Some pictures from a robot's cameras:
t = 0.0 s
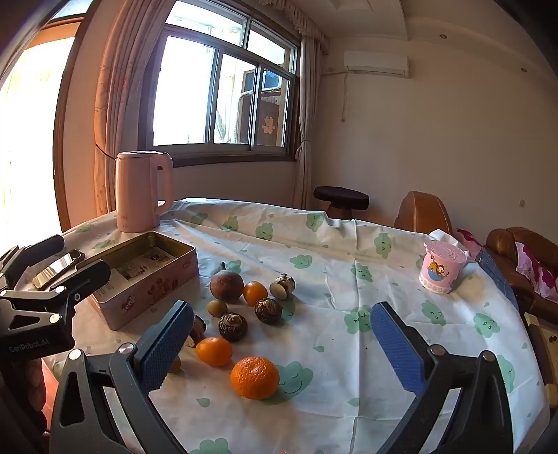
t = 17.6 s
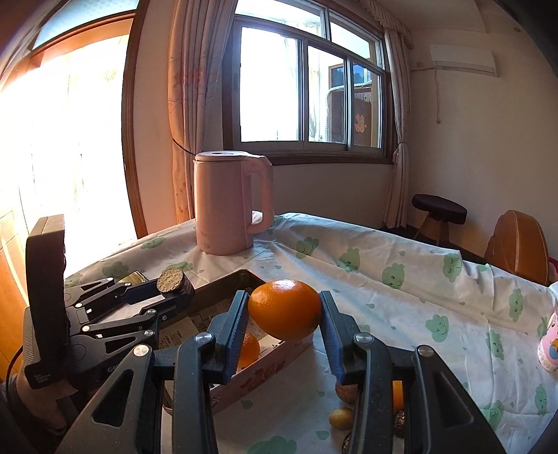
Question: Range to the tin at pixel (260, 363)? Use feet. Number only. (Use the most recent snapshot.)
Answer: 0.6

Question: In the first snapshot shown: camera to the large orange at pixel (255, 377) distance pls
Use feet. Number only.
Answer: 0.5

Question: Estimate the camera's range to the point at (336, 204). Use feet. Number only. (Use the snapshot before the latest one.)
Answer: 7.1

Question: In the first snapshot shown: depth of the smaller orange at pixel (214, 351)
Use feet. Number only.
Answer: 0.6

